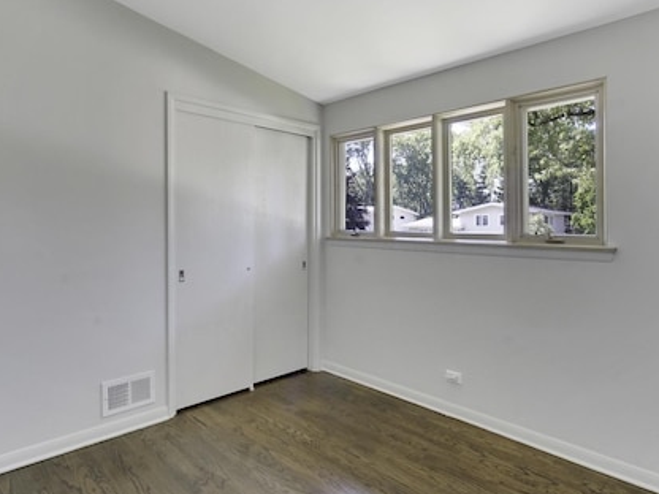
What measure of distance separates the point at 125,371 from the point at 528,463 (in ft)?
8.10

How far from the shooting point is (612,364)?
2305 millimetres

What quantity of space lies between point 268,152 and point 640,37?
8.46ft

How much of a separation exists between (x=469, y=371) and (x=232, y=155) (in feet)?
7.57

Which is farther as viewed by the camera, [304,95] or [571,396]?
[304,95]

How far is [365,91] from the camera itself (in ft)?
11.7

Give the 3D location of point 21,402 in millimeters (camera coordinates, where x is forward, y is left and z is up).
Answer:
(2516, 1681, -850)

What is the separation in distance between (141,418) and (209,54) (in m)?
2.55

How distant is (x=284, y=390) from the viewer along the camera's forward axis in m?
3.59

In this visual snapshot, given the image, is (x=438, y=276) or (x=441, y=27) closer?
(x=441, y=27)

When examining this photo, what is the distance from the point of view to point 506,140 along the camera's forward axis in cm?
274

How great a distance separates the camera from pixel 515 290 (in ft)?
8.81

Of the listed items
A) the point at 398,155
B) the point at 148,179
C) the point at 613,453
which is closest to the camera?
the point at 613,453

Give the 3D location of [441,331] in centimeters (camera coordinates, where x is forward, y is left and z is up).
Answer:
(310, -79, -59)

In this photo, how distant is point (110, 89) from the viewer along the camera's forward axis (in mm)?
2774

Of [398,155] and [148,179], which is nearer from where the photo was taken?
[148,179]

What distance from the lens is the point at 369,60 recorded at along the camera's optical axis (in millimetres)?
3036

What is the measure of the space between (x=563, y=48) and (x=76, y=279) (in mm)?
3113

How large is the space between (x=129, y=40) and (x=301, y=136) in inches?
60.2

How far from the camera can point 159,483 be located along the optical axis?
2.32 meters

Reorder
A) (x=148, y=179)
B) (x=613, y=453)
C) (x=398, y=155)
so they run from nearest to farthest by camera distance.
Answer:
(x=613, y=453), (x=148, y=179), (x=398, y=155)

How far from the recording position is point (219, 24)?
287cm

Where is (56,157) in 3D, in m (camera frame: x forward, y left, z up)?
(2.60, 1.57, 0.52)
